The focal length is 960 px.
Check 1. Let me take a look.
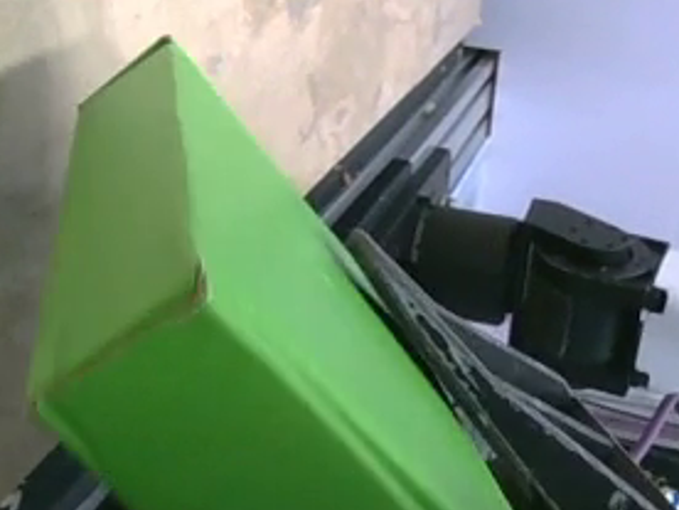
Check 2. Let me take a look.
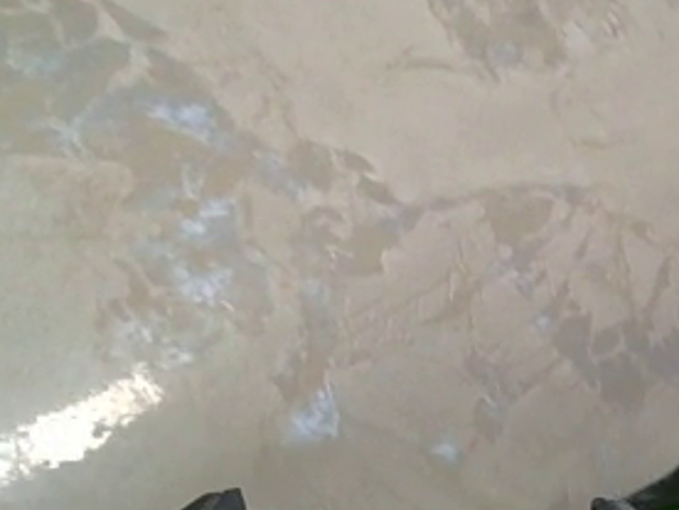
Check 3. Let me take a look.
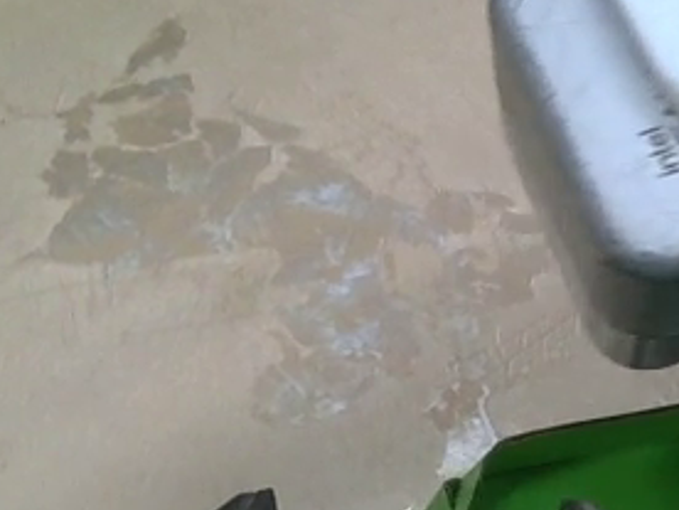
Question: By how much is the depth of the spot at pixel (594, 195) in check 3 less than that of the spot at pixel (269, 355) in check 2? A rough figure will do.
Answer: 20 cm.

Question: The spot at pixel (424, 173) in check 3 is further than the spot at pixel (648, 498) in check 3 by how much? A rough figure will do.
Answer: ~17 cm.

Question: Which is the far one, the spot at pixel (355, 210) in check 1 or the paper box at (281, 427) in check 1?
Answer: The spot at pixel (355, 210) in check 1.

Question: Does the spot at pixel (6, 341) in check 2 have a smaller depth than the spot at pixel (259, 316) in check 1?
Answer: No.

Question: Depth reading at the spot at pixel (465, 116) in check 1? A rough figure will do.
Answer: ~71 cm.

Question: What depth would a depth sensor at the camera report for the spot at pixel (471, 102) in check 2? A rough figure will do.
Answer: ~39 cm.

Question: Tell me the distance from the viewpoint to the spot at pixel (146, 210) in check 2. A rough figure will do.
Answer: ~29 cm.

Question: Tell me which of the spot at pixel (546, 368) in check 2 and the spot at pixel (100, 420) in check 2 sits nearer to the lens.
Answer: The spot at pixel (100, 420) in check 2.

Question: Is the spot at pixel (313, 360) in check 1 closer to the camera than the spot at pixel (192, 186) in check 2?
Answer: Yes.

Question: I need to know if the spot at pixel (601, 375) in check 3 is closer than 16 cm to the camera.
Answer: No.

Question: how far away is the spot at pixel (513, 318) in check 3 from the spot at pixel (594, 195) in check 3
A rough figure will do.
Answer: ~23 cm.

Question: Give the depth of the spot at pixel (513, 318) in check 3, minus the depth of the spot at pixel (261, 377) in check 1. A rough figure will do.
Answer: 22 cm.

